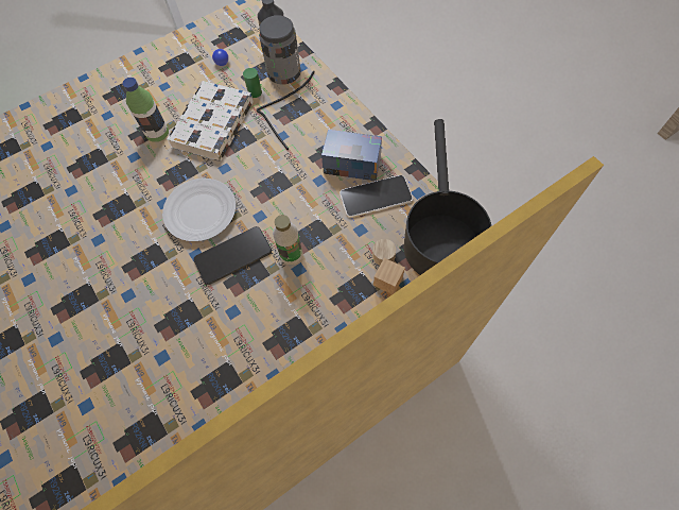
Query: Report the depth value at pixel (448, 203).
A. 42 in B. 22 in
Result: A
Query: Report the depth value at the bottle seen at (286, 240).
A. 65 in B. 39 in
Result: B
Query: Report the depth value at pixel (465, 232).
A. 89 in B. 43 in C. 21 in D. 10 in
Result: B
